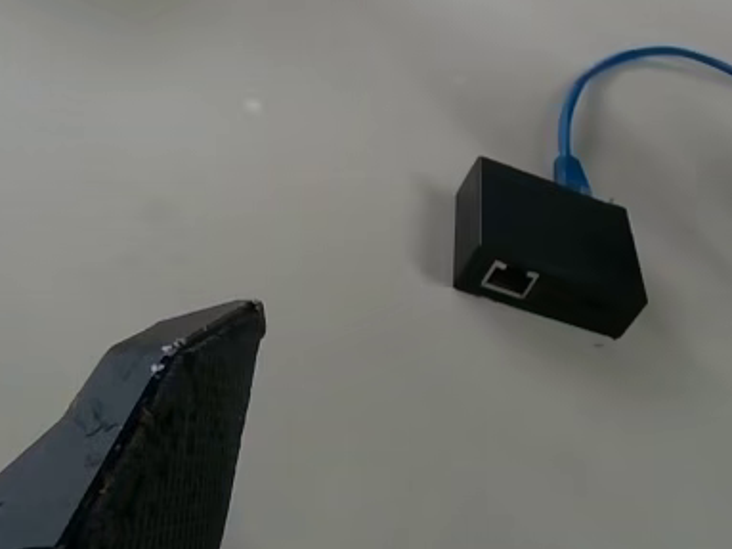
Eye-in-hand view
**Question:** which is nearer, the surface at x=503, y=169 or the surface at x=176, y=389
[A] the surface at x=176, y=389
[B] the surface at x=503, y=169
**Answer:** [A] the surface at x=176, y=389

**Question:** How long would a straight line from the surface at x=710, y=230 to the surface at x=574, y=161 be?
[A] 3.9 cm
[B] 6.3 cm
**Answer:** [B] 6.3 cm

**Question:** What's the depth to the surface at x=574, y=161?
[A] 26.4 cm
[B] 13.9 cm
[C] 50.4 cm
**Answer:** [A] 26.4 cm

